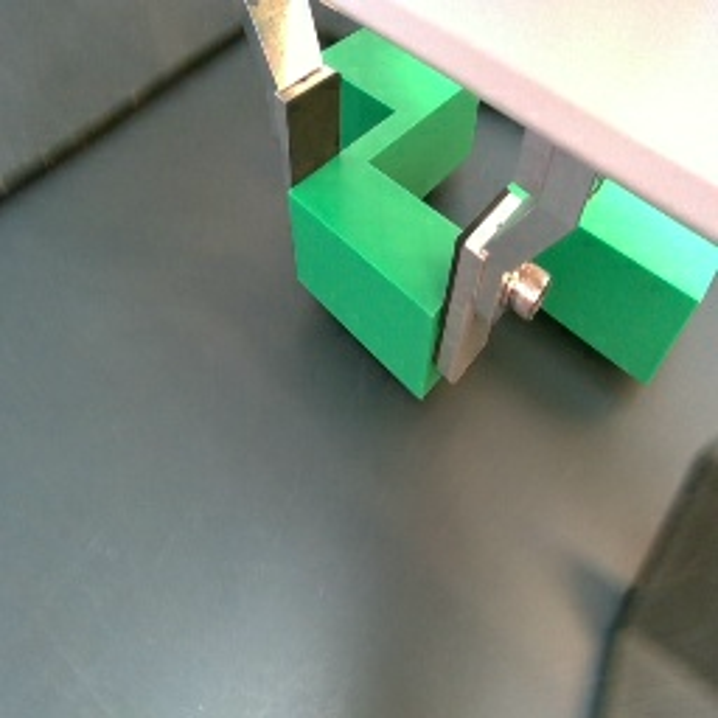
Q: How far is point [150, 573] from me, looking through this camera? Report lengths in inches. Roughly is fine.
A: 5
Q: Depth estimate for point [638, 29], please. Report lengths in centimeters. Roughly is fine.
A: 6
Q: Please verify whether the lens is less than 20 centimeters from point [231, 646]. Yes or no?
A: Yes
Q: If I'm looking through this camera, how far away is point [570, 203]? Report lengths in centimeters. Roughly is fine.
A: 9
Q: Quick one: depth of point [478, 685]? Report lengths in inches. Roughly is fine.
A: 4
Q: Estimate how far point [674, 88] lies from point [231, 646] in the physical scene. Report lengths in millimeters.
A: 126
